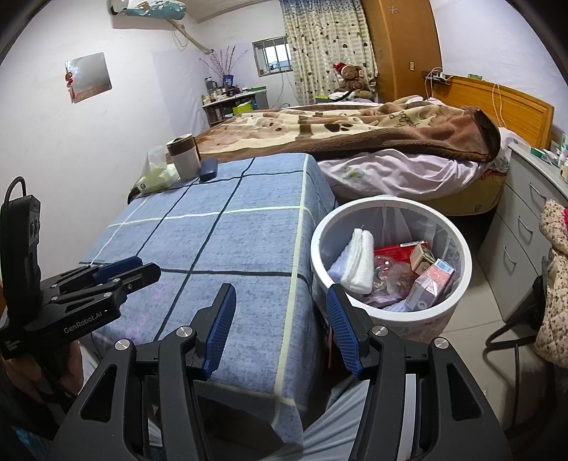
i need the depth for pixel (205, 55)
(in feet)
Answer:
6.8 ft
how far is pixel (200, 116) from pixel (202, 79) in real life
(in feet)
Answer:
1.9 ft
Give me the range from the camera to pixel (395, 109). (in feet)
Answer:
2.9 ft
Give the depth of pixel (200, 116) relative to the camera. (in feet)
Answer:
7.4 ft
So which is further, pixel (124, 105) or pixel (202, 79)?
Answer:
pixel (202, 79)
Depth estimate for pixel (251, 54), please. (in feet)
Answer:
6.9 ft
